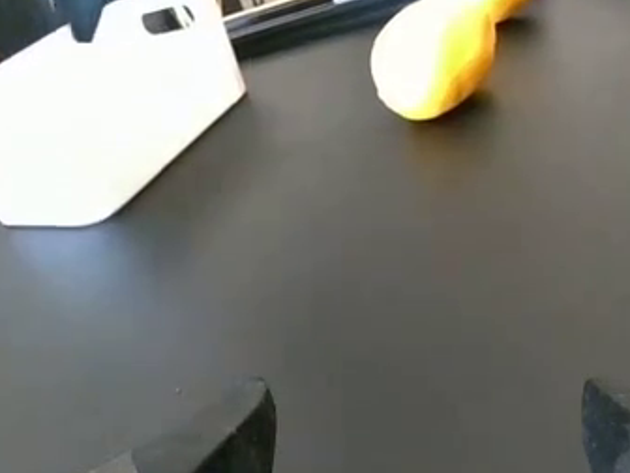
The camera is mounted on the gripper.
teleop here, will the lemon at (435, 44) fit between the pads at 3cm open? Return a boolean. false
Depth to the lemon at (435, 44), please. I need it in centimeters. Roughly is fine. 30cm
